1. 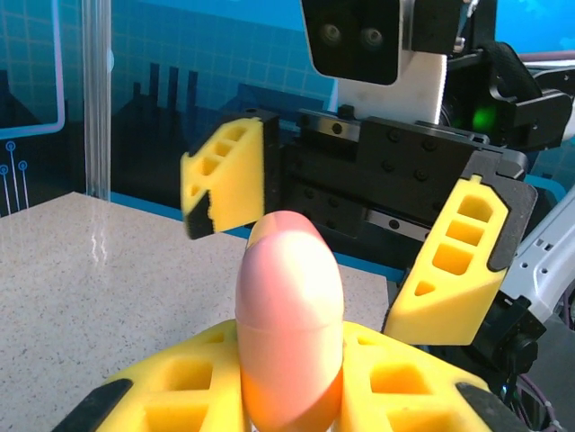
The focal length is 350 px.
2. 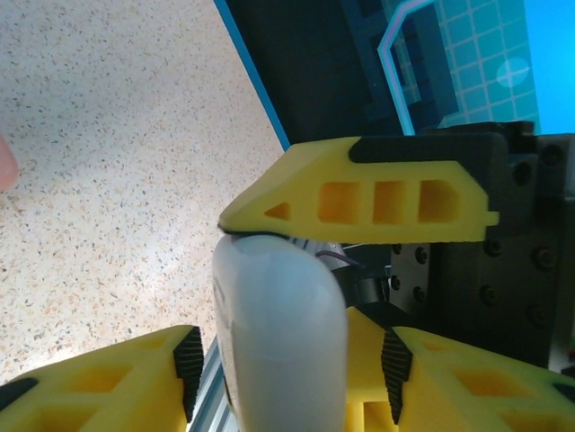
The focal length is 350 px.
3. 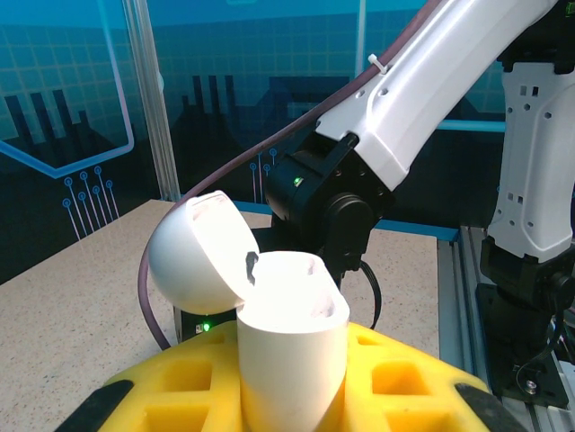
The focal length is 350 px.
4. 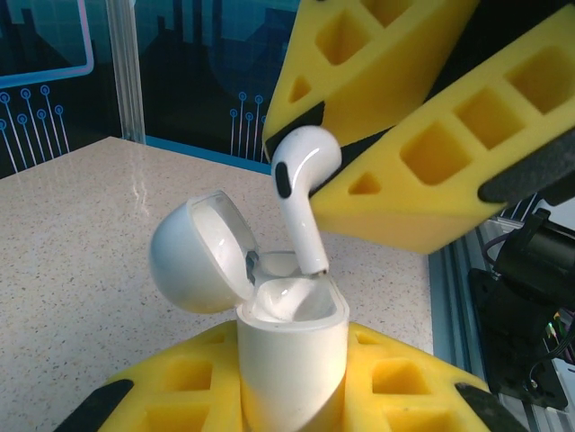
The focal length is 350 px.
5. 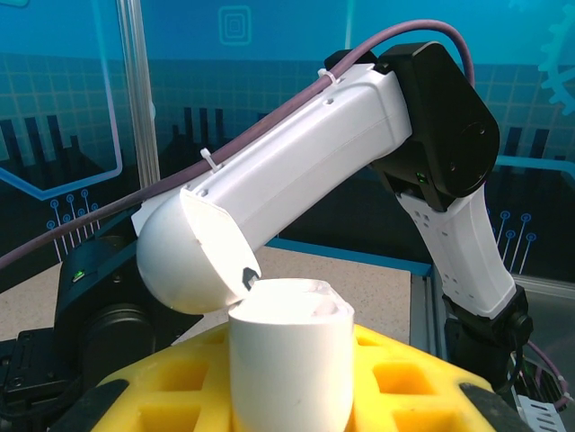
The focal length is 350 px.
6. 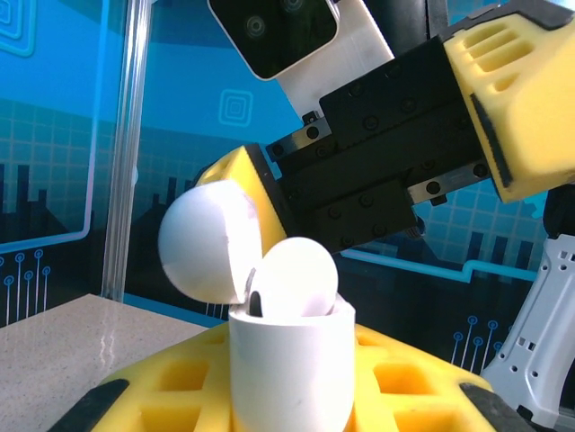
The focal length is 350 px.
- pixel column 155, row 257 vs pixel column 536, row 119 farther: pixel column 155, row 257
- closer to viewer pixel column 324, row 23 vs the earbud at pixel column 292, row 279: earbud at pixel column 292, row 279
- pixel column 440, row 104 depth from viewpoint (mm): 137
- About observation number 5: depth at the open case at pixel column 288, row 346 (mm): 50
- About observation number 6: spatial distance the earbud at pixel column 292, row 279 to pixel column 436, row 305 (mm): 718
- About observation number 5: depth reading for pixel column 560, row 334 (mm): 566
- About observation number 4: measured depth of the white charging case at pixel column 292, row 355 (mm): 56
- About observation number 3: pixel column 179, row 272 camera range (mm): 60
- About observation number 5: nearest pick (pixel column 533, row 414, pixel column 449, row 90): pixel column 449, row 90
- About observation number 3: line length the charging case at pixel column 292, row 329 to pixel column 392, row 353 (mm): 26
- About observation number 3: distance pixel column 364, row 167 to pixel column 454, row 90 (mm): 85
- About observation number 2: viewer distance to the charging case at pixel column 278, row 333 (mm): 56
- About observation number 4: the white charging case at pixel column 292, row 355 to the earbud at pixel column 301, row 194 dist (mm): 31
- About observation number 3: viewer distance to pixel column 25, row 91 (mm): 606
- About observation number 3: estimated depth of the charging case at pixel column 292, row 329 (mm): 56
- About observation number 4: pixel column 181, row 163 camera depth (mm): 719
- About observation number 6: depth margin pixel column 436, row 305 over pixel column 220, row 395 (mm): 633
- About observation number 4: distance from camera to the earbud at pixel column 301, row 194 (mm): 71
